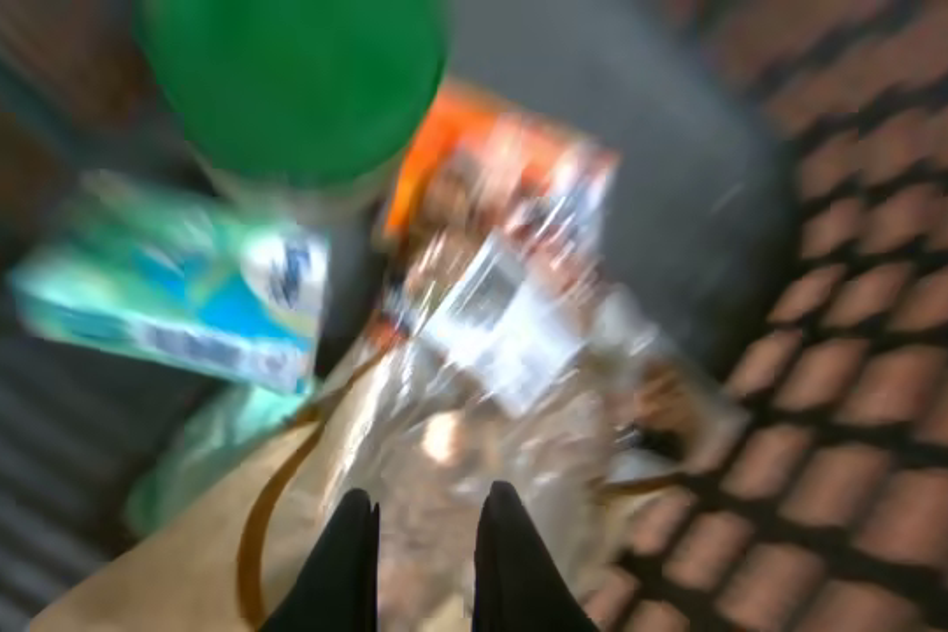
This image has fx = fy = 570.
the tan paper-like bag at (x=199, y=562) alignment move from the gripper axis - Left by 6 cm, then down by 5 cm
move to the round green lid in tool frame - Left by 3 cm, then up by 6 cm, then forward by 7 cm
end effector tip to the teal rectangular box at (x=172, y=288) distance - 10 cm
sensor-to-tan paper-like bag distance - 15 cm
